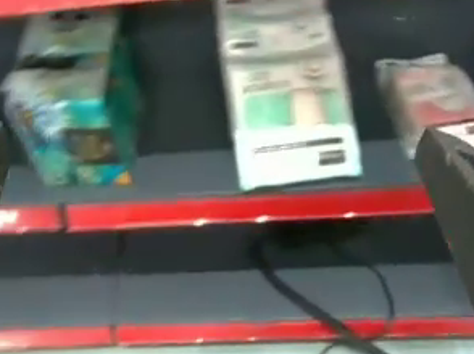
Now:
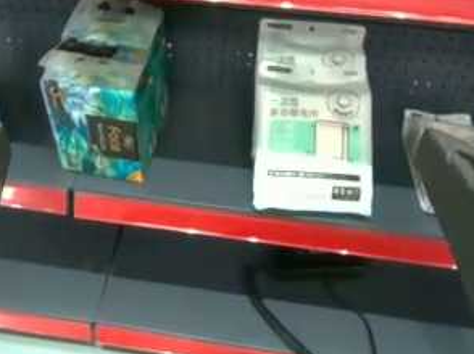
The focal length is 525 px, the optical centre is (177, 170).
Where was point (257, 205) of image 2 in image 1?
[245, 185]
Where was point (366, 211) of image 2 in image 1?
[355, 171]
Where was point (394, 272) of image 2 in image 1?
[397, 220]
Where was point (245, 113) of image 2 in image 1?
[218, 95]
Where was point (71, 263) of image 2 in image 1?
[80, 271]
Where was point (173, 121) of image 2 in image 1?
[150, 116]
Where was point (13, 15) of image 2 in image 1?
out of view
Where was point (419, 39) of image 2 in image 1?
out of view
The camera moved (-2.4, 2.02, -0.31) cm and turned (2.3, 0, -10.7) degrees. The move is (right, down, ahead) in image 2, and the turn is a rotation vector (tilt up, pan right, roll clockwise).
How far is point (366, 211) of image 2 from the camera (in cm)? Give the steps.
Same point in image 1: (355, 171)
Lens distortion: small
With the camera's turn undone = (355, 171) rotated by (-2.3, 0, 10.7) degrees = (350, 225)
Parallax in x = 350 − 366 = -16 px
Pixels from centre = 350 − 177 = 173 px
Depth = (focal length × move right − pixels from centre × move ahead) / parallax = (525 × (-2.4) − 173 × (-0.31)) / (-16) = (-1260 − (-53.63)) / (-16) = -1206.37 / (-16) = 75.4 cm
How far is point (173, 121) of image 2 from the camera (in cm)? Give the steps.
Same point in image 1: (150, 116)
Lens distortion: small
With the camera's turn undone = (150, 116) rotated by (-2.3, 0, 10.7) degrees = (159, 133)
Parallax in x = 159 − 173 = -14 px
Pixels from centre = 159 − 177 = -18 px
Depth = (focal length × move right − pixels from centre × move ahead) / parallax = (525 × (-2.4) − (-18) × (-0.31)) / (-14) = (-1260 − 5.58) / (-14) = -1265.58 / (-14) = 90.4 cm
